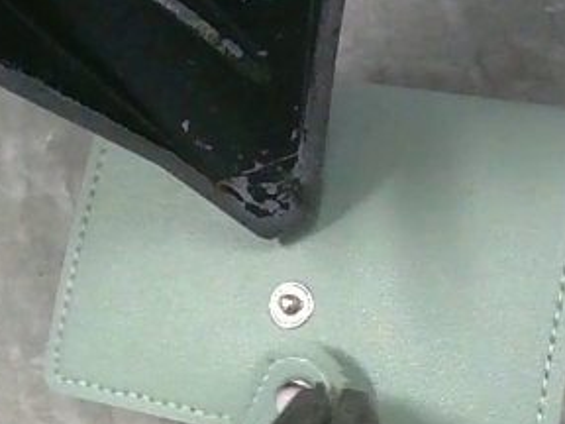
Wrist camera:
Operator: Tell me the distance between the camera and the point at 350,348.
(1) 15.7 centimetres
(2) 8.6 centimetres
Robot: (1)
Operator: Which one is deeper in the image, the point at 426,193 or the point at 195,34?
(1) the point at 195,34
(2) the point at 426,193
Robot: (2)
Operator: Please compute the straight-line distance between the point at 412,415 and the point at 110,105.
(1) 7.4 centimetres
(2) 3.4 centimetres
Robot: (1)
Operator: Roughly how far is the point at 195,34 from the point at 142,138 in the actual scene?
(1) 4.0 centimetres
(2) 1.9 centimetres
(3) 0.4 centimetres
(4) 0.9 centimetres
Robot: (2)
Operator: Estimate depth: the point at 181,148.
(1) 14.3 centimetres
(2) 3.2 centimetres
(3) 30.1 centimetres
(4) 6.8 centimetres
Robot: (1)
